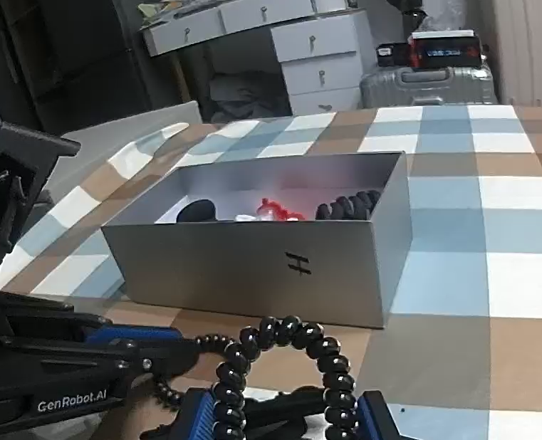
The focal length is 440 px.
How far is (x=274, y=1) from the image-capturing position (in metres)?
1.639

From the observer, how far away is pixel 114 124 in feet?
2.747

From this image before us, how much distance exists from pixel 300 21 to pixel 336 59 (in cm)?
21.7

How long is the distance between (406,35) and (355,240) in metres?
1.984

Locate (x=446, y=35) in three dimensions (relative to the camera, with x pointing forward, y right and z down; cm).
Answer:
(130.1, 57.3, -63.6)

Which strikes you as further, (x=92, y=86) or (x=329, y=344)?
(x=92, y=86)

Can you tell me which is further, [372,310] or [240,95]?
[240,95]

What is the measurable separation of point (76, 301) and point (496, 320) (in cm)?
30.7

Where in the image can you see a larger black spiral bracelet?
(235, 421)

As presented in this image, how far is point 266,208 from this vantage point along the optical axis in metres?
0.304

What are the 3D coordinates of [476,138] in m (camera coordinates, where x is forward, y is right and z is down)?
(0.445, 0.224, -0.097)

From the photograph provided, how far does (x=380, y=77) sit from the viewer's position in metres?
1.452

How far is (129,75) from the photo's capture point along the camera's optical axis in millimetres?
2017

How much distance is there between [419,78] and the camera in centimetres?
138.3

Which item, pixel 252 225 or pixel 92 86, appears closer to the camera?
pixel 252 225

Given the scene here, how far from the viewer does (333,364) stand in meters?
0.117

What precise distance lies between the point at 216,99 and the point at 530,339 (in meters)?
2.056

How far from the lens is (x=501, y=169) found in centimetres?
36.5
